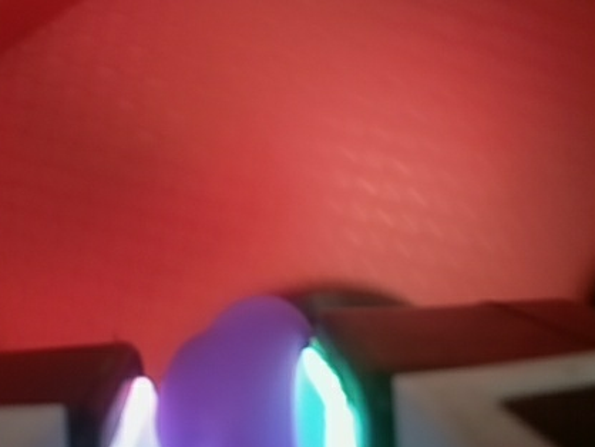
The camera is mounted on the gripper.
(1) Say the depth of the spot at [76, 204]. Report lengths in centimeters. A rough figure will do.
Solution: Around 15 centimetres.
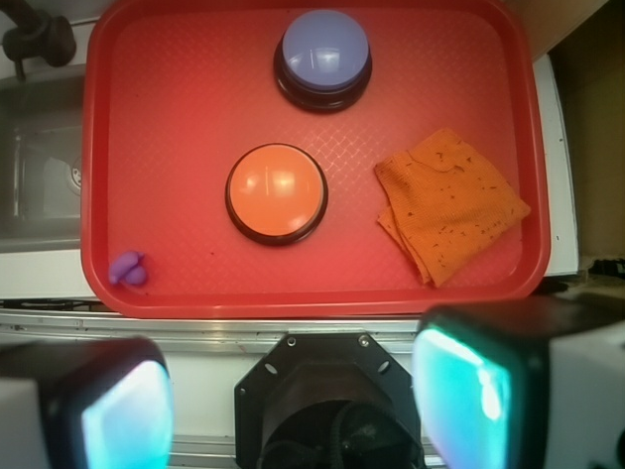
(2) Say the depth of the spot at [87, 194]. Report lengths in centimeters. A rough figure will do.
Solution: Around 27 centimetres.
